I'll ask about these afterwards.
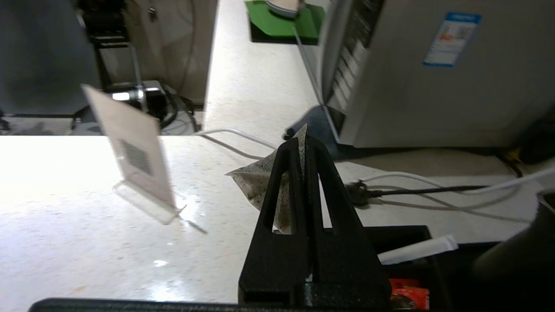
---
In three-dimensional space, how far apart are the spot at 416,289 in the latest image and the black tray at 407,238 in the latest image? approximately 1.9 inches
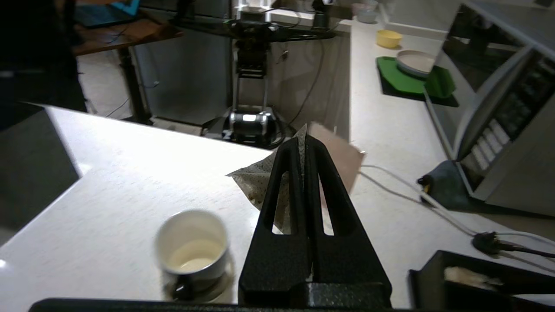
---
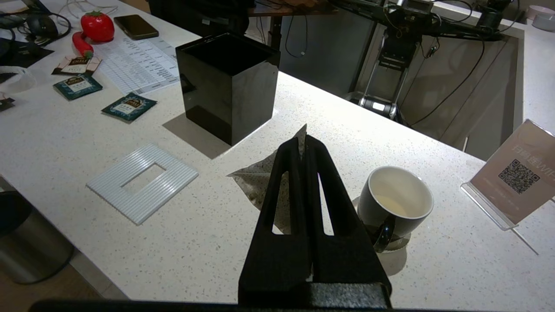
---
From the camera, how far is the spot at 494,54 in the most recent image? approximately 46.0 inches
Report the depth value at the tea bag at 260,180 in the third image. approximately 5.2 inches
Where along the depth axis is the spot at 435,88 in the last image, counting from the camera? approximately 54.3 inches
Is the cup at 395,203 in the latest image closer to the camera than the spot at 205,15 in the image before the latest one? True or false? true
